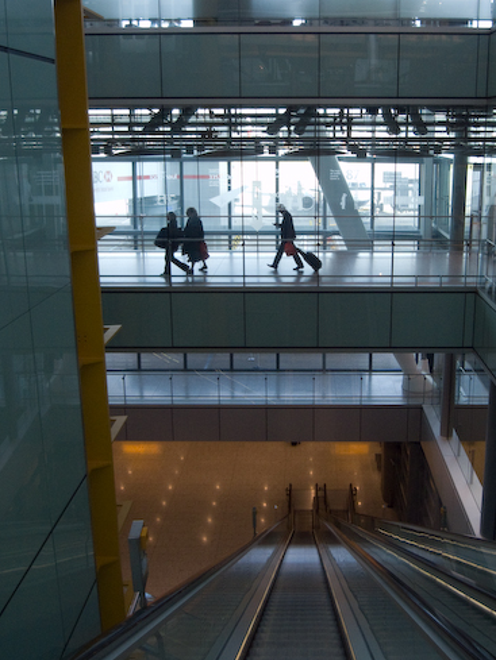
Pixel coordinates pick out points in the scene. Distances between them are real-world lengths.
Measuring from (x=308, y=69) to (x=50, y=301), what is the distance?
32.8 ft

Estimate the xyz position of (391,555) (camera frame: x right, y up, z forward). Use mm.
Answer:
(1426, -2234, 6989)

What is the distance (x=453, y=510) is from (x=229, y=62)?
11.3 m

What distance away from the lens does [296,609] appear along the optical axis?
6.23 meters

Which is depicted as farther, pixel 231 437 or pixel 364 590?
pixel 231 437

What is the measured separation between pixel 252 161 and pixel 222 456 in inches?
461

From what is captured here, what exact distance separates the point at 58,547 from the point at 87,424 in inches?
74.9

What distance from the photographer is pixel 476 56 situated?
45.1 ft

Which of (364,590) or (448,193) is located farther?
(448,193)

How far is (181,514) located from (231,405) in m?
3.37

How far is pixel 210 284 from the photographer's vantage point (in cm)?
1508

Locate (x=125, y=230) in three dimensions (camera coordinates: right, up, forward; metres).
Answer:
(-2.76, 2.26, 15.83)

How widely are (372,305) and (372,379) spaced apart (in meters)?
6.65

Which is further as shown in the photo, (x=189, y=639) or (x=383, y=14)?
(x=383, y=14)

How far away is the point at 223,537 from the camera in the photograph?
18.7m

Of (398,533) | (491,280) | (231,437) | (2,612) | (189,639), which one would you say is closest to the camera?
(189,639)

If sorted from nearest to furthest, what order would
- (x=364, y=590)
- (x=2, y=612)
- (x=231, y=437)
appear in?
(x=2, y=612)
(x=364, y=590)
(x=231, y=437)

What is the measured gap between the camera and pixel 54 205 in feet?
20.1

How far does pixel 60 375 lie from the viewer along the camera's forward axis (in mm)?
6263

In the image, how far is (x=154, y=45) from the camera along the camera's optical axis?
14.4 meters

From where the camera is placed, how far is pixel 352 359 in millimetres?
22233

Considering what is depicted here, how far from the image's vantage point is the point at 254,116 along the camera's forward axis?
14787mm

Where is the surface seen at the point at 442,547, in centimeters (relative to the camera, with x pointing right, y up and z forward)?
(184, -205, 661)
